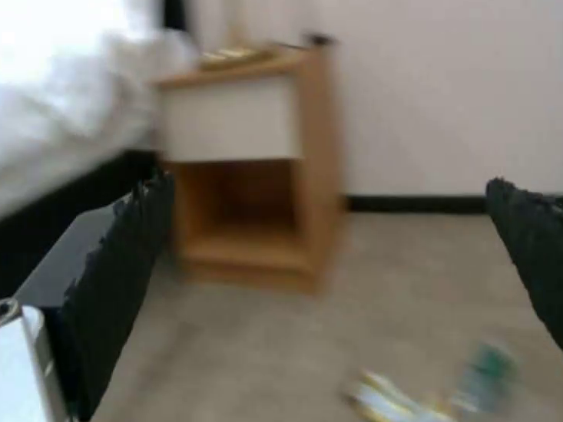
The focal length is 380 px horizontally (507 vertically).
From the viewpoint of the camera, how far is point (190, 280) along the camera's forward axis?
1.110 metres

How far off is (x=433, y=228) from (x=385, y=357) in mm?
455

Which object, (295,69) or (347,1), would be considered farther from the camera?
(347,1)

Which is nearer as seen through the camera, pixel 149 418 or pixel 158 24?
pixel 149 418

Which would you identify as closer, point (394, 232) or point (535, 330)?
point (535, 330)

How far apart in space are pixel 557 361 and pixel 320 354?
0.443 meters

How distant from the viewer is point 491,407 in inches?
24.72

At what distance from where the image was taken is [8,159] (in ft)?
2.256

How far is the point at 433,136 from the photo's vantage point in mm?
1098

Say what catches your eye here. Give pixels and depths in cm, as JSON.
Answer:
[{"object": "bottle", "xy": [489, 369], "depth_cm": 62.2}, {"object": "pale yellowish wrapper", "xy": [389, 403], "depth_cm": 64.5}]

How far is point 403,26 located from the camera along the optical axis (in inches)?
41.16

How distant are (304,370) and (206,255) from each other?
42.5 centimetres

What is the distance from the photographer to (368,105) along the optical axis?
114.7cm

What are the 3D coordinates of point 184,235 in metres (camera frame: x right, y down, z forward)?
(-0.272, 0.052, 1.075)

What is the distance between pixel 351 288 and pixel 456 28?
61.2cm

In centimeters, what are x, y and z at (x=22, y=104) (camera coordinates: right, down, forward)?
(-48.4, -15.0, 71.3)

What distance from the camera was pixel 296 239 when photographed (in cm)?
103.9

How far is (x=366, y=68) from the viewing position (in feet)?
3.675
